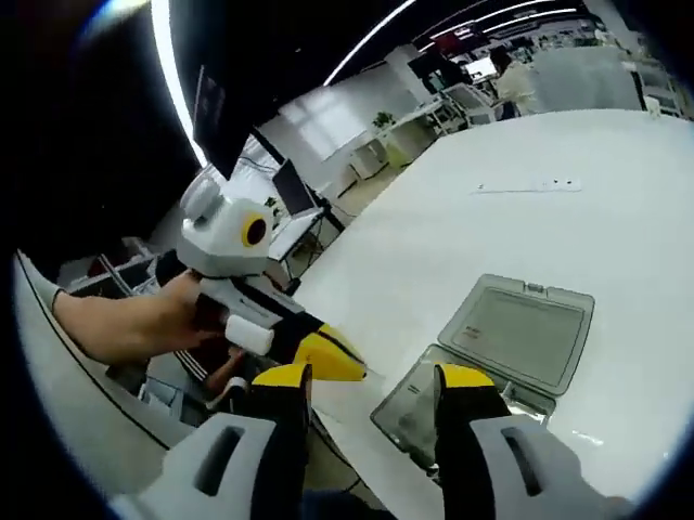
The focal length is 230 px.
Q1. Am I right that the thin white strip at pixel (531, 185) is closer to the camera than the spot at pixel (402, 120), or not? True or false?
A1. True

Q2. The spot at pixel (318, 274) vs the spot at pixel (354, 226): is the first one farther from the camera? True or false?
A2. False

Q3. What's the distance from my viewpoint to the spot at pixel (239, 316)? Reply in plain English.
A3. The spot at pixel (239, 316) has a depth from the camera of 12.8 centimeters.

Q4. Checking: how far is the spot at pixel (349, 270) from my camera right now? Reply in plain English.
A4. The spot at pixel (349, 270) appears at a camera distance of 60.9 centimeters.

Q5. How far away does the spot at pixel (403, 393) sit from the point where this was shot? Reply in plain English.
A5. The z-distance from the camera to the spot at pixel (403, 393) is 23.2 centimeters.

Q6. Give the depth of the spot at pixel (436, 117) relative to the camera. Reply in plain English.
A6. From the viewpoint of this photo, the spot at pixel (436, 117) is 321.2 centimeters away.

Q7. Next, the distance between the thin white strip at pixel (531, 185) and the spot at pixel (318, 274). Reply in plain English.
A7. The distance of the thin white strip at pixel (531, 185) from the spot at pixel (318, 274) is about 64.5 centimeters.

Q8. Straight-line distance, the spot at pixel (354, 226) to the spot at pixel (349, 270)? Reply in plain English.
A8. The real-world distance between the spot at pixel (354, 226) and the spot at pixel (349, 270) is approximately 27.6 centimeters.

